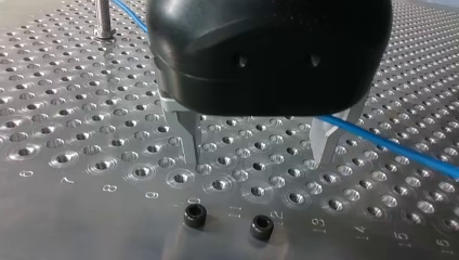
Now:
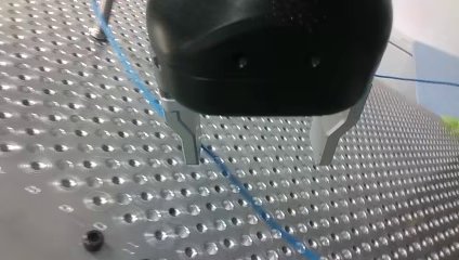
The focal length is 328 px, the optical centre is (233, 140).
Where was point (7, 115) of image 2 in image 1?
[50, 129]
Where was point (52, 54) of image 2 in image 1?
[67, 64]
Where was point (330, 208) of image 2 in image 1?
[411, 116]
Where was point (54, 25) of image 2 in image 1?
[56, 39]
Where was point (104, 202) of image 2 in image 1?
[187, 177]
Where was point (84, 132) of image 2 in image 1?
[134, 122]
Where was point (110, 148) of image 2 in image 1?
[167, 128]
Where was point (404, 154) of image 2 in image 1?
[449, 48]
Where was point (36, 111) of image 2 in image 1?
[77, 117]
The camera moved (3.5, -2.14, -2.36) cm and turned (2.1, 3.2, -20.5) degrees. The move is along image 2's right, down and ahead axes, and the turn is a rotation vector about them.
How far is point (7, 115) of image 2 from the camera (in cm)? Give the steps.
In image 1: (50, 129)
Lens distortion: small
Corrected for the turn = (50, 129) rotated by (-2.1, -3.2, 20.5) degrees = (40, 72)
Disparity in y = 72 - 115 = -43 px
Pixels from centre = 72 - 140 = -68 px
Depth = (focal length * move down - pixels from centre * move ahead) / disparity = (328 * (-2.14) - (-68) * (-2.36)) / (-43) = (-701.92 - 160.48) / (-43) = -862.4 / (-43) = 20.1 cm
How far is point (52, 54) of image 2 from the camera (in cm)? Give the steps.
In image 1: (67, 64)
Lens distortion: small
Corrected for the turn = (67, 64) rotated by (-2.1, -3.2, 20.5) degrees = (82, 17)
Disparity in y = 17 - 54 = -37 px
Pixels from centre = 17 - 140 = -123 px
Depth = (focal length * move down - pixels from centre * move ahead) / disparity = (328 * (-2.14) - (-123) * (-2.36)) / (-37) = (-701.92 - 290.28) / (-37) = -992.2 / (-37) = 26.8 cm
